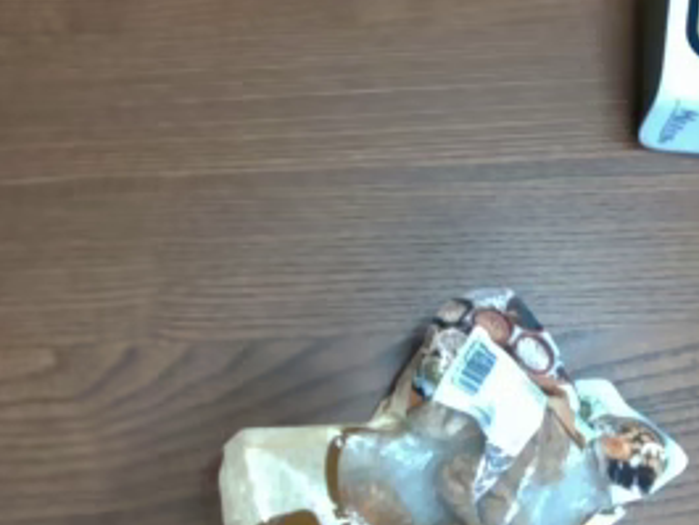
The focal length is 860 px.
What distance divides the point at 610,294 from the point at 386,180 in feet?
0.432

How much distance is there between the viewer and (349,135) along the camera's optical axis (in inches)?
18.23

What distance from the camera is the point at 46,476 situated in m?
0.426

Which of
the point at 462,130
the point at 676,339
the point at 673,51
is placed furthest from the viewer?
the point at 462,130

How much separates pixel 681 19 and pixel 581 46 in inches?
3.10

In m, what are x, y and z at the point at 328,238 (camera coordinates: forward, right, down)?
(0.450, -0.010, -0.012)

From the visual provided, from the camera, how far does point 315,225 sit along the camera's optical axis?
0.452 metres

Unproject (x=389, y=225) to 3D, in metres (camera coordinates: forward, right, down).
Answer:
(0.450, 0.022, -0.019)

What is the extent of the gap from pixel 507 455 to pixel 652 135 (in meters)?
0.186

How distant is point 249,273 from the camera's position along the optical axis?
44.7 cm

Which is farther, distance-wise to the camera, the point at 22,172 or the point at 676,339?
the point at 22,172

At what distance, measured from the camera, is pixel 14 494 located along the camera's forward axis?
42.5 cm

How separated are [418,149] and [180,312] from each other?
0.494 feet

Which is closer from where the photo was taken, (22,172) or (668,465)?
(668,465)

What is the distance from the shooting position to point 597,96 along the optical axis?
1.519 feet

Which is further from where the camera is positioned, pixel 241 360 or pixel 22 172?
pixel 22 172

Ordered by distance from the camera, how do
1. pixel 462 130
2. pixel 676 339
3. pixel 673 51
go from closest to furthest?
1. pixel 673 51
2. pixel 676 339
3. pixel 462 130

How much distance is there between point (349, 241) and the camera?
449 mm

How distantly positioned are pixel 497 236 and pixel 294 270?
10.7cm

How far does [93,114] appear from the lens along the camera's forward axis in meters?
0.472

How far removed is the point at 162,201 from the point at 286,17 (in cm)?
12.3

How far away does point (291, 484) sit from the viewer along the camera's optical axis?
0.373 metres

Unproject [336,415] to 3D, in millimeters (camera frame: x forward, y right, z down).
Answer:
(426, -5, 76)
